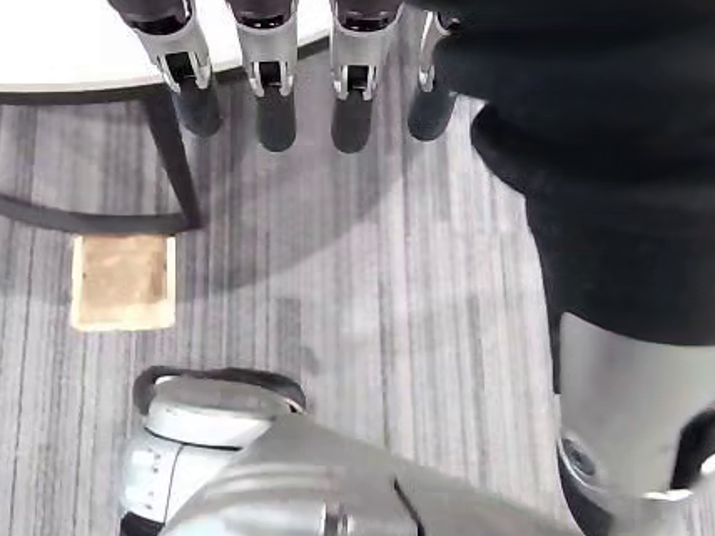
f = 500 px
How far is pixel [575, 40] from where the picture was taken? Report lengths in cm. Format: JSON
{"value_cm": 5.0}
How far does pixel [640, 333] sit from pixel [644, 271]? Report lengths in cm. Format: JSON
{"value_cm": 1.1}
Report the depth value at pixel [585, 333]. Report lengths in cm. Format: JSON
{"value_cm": 7.4}
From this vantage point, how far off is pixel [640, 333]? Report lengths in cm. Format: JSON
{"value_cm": 6.9}
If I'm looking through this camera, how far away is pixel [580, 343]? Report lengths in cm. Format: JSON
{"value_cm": 7.6}
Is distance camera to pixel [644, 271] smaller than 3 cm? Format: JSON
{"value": false}
